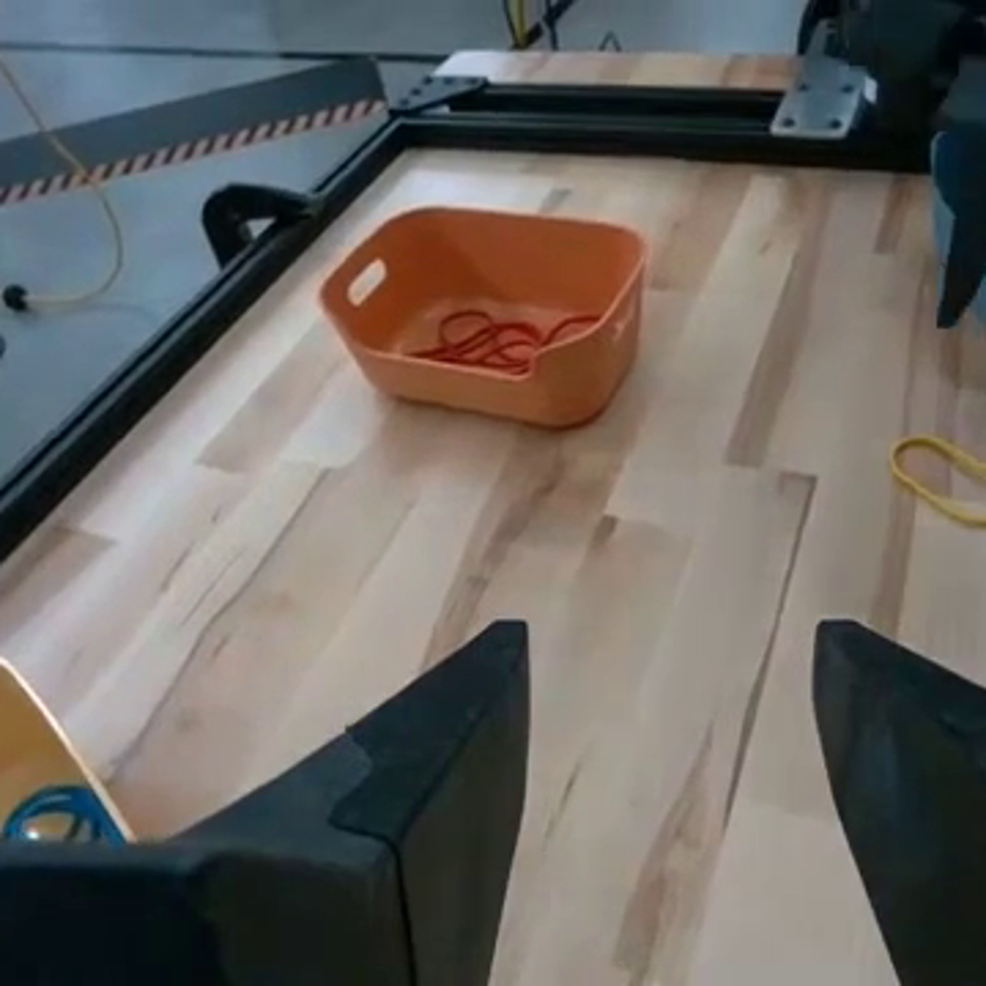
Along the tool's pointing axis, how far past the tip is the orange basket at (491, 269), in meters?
About 0.414m.
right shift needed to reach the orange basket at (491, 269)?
No
